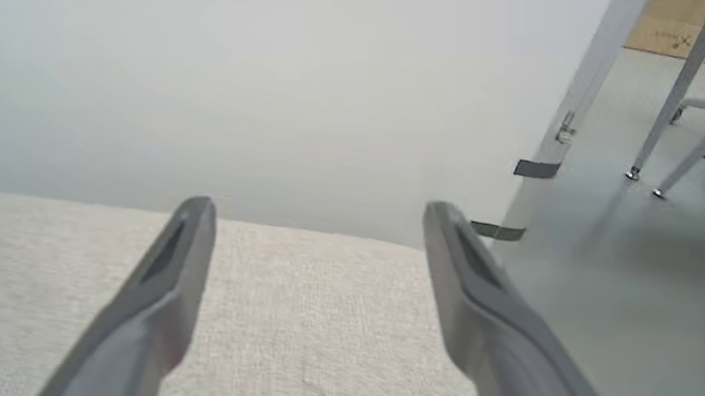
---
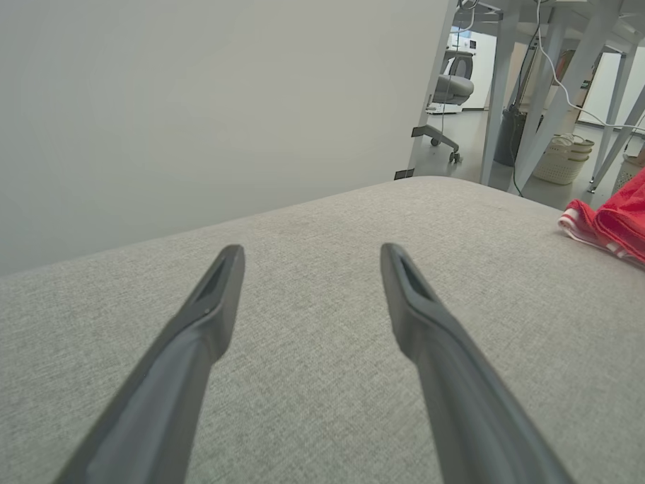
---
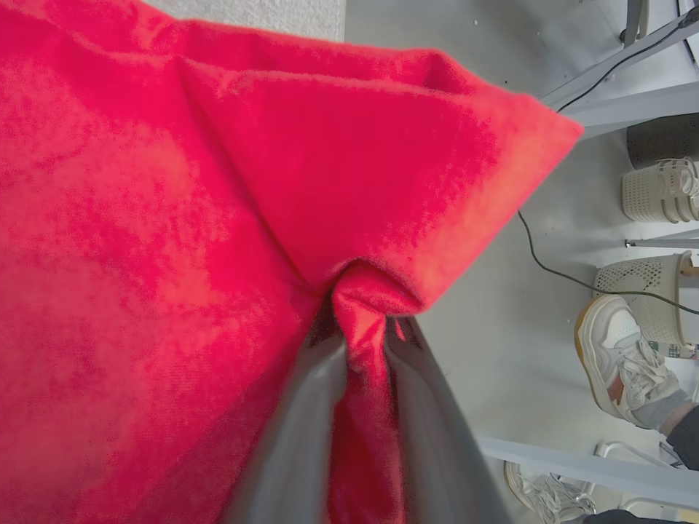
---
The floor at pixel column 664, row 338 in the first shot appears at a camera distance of 1.106 m.
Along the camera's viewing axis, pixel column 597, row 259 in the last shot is 1.352 m out.
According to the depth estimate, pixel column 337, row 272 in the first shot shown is 0.405 m from the camera.
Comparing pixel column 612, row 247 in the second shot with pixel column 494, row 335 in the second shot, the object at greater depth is pixel column 612, row 247 in the second shot.
